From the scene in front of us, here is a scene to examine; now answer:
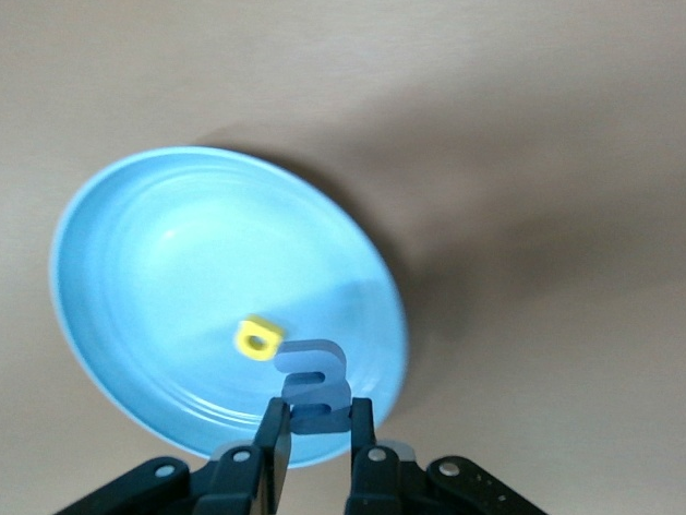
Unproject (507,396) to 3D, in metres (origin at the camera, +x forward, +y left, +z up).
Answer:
(0.241, -0.095, -0.080)

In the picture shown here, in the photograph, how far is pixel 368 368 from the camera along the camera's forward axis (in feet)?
0.757

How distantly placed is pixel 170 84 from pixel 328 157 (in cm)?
8.5

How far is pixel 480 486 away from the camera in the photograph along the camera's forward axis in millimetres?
101

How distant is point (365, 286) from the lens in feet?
0.695

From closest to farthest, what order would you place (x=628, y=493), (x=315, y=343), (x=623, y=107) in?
(x=315, y=343) < (x=623, y=107) < (x=628, y=493)

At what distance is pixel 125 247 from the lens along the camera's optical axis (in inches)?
9.33

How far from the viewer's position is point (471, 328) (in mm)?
228

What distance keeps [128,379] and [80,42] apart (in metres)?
0.190

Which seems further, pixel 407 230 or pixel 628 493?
pixel 628 493

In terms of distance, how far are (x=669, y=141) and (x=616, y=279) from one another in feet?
0.216

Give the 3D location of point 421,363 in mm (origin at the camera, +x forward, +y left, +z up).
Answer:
(242, -45, -61)

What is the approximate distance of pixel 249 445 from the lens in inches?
4.76

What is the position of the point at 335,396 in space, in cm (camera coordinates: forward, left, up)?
(15.1, 0.3, -5.0)

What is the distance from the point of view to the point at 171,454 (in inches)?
12.30

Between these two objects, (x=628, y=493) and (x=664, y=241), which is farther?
(x=628, y=493)

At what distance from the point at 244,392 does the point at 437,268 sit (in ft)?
0.470

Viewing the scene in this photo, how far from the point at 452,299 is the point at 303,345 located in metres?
0.103

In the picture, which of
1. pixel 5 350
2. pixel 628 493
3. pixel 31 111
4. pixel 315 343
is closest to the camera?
pixel 315 343

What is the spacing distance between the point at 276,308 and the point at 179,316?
0.063 meters

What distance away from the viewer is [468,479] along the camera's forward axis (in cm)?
10.3

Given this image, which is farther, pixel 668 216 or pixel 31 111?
pixel 31 111

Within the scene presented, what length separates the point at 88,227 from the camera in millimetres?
225
